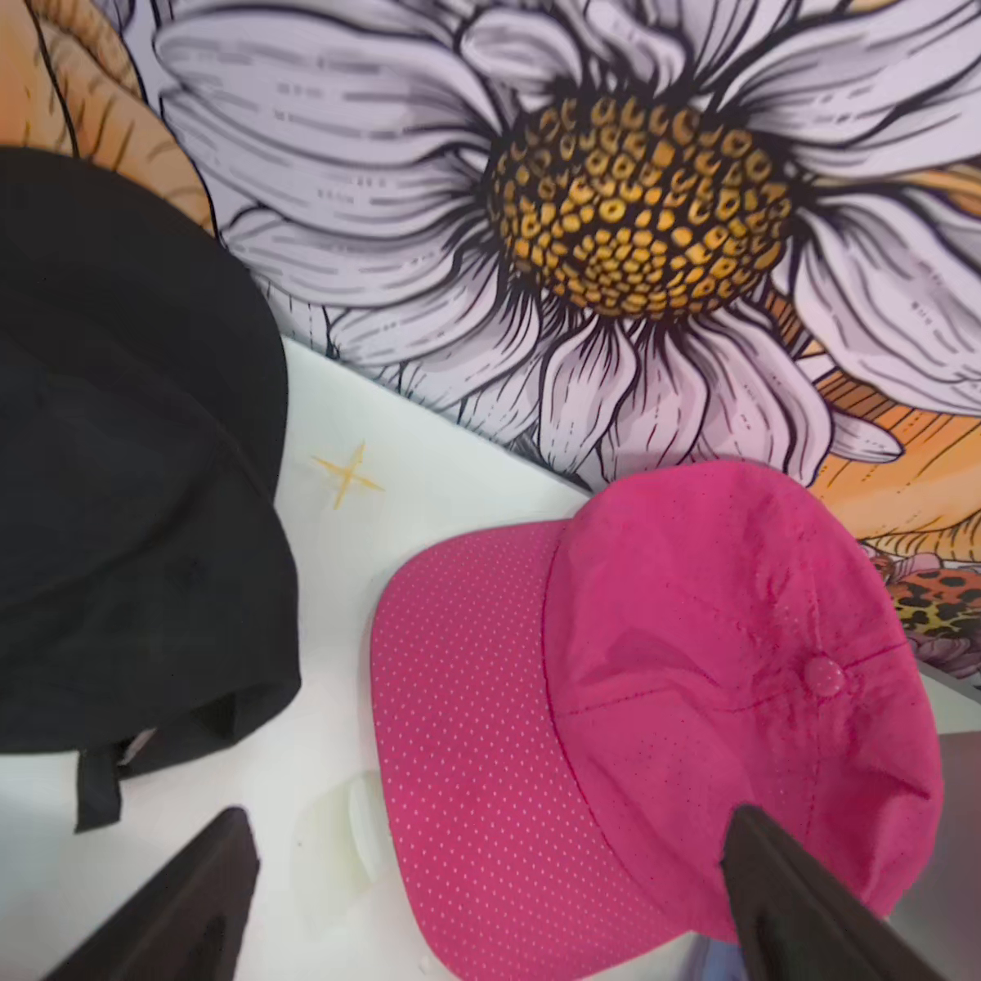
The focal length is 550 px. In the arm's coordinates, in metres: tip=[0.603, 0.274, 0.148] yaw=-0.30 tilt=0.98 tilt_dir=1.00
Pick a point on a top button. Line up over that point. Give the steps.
Top button: pixel (822, 672)
Spot straight below the gripper: (361, 814)
Gap right in the picture ≈ 0.168 m
Gap up in the picture ≈ 0.049 m
Picture right, in the arm's axes = (cos(yaw), sin(yaw)) = (cos(-0.30), sin(-0.30)) = (0.955, -0.296)
Picture up, in the arm's axes = (-sin(yaw), cos(yaw)) = (0.296, 0.955)
Move = gap right × picture right + gap up × picture up = 0.168 × (0.955, -0.296) + 0.049 × (0.296, 0.955) = (0.175, -0.003) m
Goal = tip + move = (0.603, 0.274) + (0.175, -0.003) = (0.778, 0.271) m
Distance to move = √(0.175² + (-0.003)²) = 0.175 m
Lined up already (within 0.02 m)? 0.175 ≥ 0.02, so no
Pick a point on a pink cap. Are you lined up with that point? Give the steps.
Pink cap: pixel (642, 665)
Spot straight below the gripper: (361, 814)
Gap right in the picture ≈ 0.103 m
Gap up in the picture ≈ 0.052 m
Picture right, in the arm's axes = (cos(yaw), sin(yaw)) = (cos(-0.30), sin(-0.30)) = (0.955, -0.296)
Picture up, in the arm's axes = (-sin(yaw), cos(yaw)) = (0.296, 0.955)
Move = gap right × picture right + gap up × picture up = 0.103 × (0.955, -0.296) + 0.052 × (0.296, 0.955) = (0.114, 0.019) m
Goal = tip + move = (0.603, 0.274) + (0.114, 0.019) = (0.717, 0.293) m
Distance to move = √(0.114² + 0.019²) = 0.116 m
Lined up (within 0.02 m)? 0.116 ≥ 0.02, so no
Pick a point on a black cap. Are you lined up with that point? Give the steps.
Black cap: pixel (10, 574)
Spot straight below the gripper: (361, 814)
Gap right in the picture ≈ -0.105 m
Gap up in the picture ≈ 0.049 m
Picture right, in the arm's axes = (cos(yaw), sin(yaw)) = (cos(-0.30), sin(-0.30)) = (0.955, -0.296)
Picture up, in the arm's axes = (-sin(yaw), cos(yaw)) = (0.296, 0.955)
Move = gap right × picture right + gap up × picture up = -0.105 × (0.955, -0.296) + 0.049 × (0.296, 0.955) = (-0.086, 0.078) m
Goal = tip + move = (0.603, 0.274) + (-0.086, 0.078) = (0.517, 0.352) m
Distance to move = √((-0.086)² + 0.078²) = 0.116 m
Lined up (within 0.02 m)? 0.116 ≥ 0.02, so no
